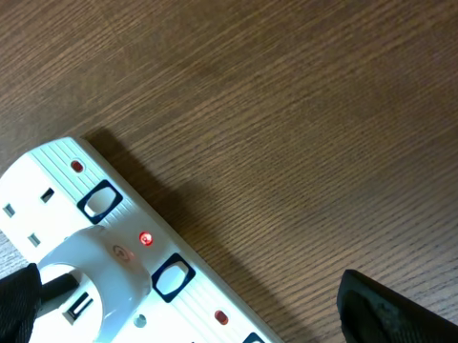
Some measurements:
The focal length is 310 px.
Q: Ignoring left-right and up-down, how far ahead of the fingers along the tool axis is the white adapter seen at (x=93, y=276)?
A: 2.0 cm
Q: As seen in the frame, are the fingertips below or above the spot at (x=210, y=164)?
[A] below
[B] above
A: A
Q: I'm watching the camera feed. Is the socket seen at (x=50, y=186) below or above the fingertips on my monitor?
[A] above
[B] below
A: A
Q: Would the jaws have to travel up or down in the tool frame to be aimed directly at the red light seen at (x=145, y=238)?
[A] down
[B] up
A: A
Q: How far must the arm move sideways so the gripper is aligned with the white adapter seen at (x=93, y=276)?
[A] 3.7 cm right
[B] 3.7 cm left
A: B
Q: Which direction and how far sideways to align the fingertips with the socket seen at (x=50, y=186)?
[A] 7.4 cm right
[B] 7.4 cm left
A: B
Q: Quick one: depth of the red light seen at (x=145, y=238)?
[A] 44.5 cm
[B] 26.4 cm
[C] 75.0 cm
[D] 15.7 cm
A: D
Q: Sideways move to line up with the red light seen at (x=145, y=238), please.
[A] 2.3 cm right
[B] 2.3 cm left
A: B
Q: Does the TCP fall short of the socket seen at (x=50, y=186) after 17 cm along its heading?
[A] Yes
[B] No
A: B
